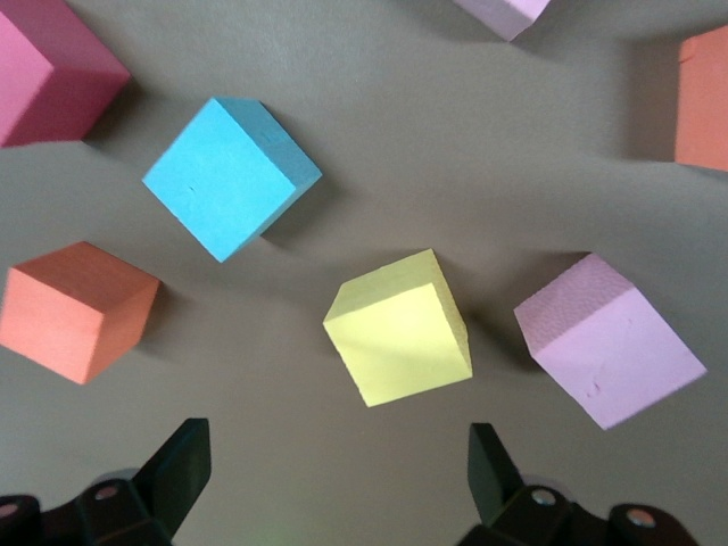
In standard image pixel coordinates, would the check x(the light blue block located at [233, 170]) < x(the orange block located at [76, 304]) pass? No
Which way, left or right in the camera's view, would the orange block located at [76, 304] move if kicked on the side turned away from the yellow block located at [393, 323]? Right
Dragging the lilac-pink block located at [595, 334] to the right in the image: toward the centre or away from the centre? Away from the centre
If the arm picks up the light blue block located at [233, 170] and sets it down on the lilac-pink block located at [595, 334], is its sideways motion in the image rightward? Yes
